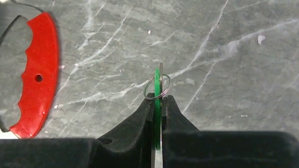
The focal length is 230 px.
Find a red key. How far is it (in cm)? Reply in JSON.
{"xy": [35, 74], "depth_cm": 20.2}
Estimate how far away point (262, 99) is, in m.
0.237
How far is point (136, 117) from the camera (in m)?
0.102
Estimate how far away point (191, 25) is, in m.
0.226
